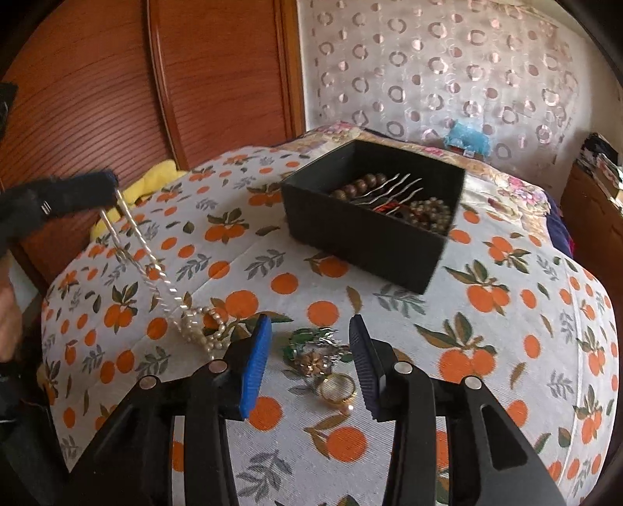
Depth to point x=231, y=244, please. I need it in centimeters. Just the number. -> 21.9
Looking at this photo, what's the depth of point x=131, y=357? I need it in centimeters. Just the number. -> 13.9
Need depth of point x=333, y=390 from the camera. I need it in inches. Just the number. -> 4.9
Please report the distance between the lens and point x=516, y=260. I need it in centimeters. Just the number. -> 17.4
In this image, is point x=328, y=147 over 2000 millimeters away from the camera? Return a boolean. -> false
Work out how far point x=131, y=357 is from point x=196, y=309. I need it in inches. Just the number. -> 2.8
